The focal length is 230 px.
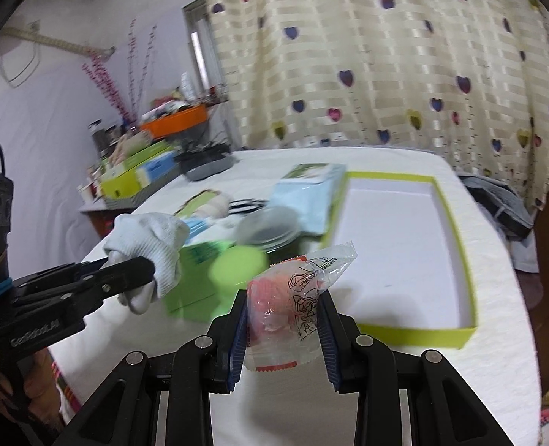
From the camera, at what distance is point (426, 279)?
0.202 metres

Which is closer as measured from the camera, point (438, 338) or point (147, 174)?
point (438, 338)

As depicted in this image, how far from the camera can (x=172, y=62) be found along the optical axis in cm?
82.3

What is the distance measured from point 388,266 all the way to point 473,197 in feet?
1.812

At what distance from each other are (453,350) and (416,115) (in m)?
0.742

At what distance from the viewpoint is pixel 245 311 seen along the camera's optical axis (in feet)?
0.330

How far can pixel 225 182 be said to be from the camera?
54.4 cm

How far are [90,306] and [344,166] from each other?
1.220 feet

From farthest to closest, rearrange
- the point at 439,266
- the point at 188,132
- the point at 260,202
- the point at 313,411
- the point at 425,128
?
the point at 188,132, the point at 425,128, the point at 260,202, the point at 439,266, the point at 313,411

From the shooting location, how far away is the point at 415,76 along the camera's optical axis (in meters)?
0.532

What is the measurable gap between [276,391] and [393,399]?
13.9 centimetres

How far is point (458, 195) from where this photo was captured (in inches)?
12.48

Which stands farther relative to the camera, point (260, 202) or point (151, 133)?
point (151, 133)

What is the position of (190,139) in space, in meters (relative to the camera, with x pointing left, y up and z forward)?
(0.358, 0.356, 0.908)

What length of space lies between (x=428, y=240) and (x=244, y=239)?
223mm

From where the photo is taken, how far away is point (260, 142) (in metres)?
0.789

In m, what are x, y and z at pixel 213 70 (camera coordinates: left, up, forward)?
(0.281, 0.699, 0.880)

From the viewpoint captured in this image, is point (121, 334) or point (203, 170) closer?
point (121, 334)

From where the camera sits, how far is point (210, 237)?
0.278 m

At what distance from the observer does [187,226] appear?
17.7 cm

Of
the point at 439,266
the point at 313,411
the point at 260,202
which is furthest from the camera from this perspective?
the point at 260,202

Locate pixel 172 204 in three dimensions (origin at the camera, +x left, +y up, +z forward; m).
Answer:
(0.240, 0.045, 0.513)

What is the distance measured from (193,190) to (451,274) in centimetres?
54.4
